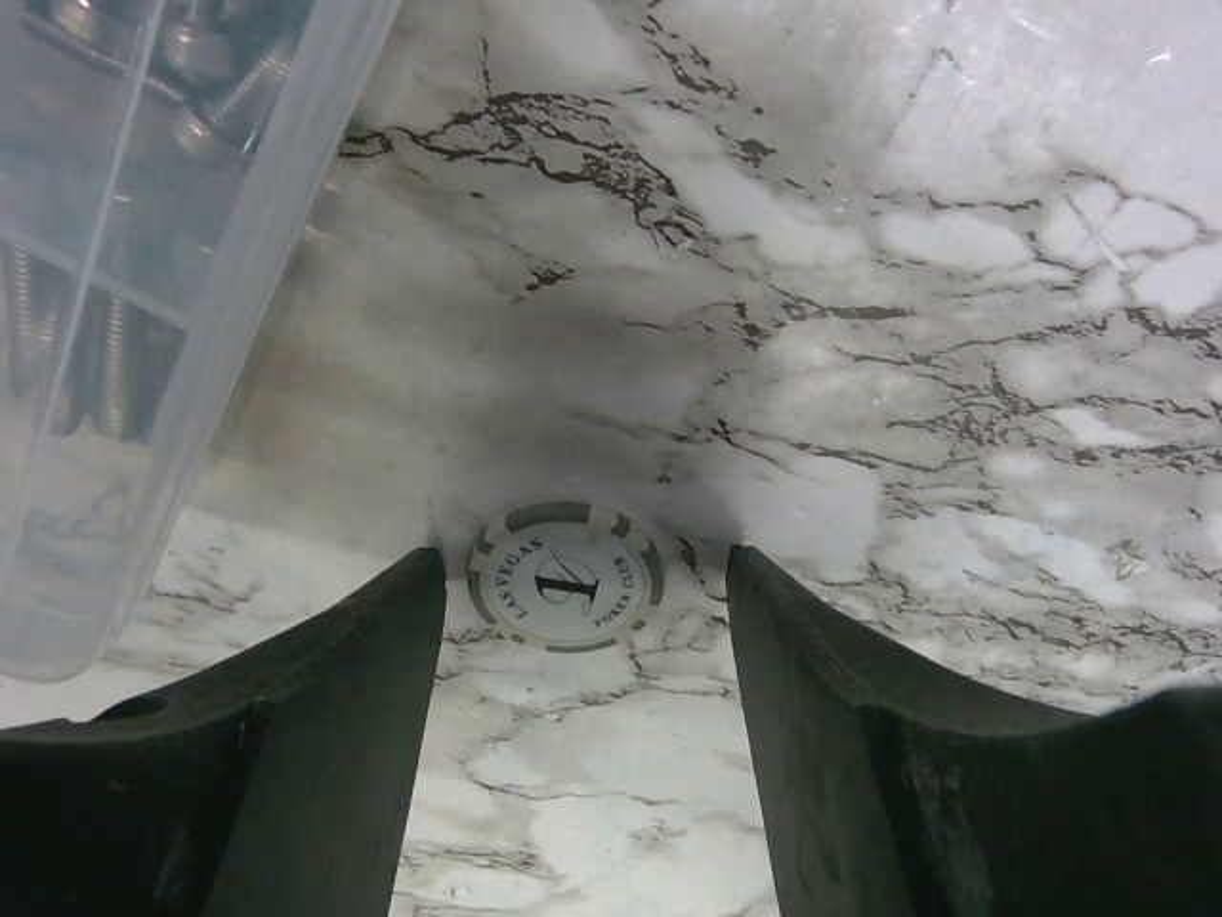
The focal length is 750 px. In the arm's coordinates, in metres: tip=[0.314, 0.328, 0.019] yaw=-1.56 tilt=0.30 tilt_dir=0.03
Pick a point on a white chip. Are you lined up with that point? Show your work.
White chip: pixel (562, 574)
Where the gripper would land: (585, 553)
Offset right in the picture ~ -0.005 m
Offset up in the picture ~ -0.005 m
Picture right, in the arm's axes = (cos(yaw), sin(yaw)) = (cos(-1.56), sin(-1.56)) = (0.011, -1.000)
Picture up, in the arm's axes = (-sin(yaw), cos(yaw)) = (1.000, 0.011)
Move = offset right * picture right + offset up * picture up = -0.005 * (0.011, -1.000) + (-0.005) * (1.000, 0.011) = (-0.005, 0.005) m
New position = tip + move = (0.314, 0.328) + (-0.005, 0.005) = (0.309, 0.333) m
Length of the move = sqrt((-0.005)**2 + 0.005**2) = 0.007 m
Lined up (within 0.02 m)? 0.007 < 0.02, so yes
